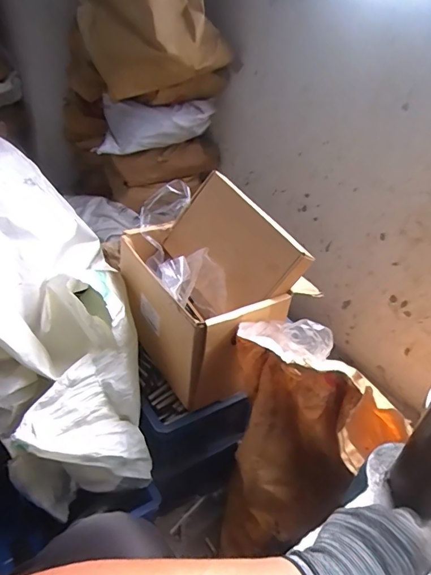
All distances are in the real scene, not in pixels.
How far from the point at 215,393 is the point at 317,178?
0.710 meters

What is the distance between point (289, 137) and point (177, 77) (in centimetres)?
36.7

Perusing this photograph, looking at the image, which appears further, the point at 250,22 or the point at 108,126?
the point at 108,126

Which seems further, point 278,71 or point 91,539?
point 278,71

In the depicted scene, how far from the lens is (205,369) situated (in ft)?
2.233

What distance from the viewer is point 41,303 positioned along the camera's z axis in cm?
79.6

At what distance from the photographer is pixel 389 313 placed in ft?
3.634

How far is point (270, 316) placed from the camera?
70.3 cm

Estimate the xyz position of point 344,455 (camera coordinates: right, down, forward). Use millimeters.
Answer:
(199, 258, 649)

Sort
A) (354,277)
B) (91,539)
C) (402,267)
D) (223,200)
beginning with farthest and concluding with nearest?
1. (354,277)
2. (402,267)
3. (223,200)
4. (91,539)

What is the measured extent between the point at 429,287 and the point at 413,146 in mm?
326

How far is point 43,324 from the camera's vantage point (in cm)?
76.7

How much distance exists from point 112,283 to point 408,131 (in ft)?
2.397

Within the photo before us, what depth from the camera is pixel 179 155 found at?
4.591ft

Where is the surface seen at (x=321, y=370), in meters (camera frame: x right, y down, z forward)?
(0.141, 0.110, 0.562)

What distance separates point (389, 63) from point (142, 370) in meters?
0.847

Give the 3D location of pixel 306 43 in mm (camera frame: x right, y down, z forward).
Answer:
(239, -642, 1111)

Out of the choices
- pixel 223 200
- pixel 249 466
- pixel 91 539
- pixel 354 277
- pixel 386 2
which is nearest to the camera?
pixel 91 539

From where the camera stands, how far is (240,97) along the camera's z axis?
4.445 feet

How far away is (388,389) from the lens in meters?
1.201

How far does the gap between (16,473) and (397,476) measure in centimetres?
60.5

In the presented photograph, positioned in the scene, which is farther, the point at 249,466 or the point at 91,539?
the point at 249,466

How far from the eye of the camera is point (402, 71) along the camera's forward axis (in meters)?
0.915
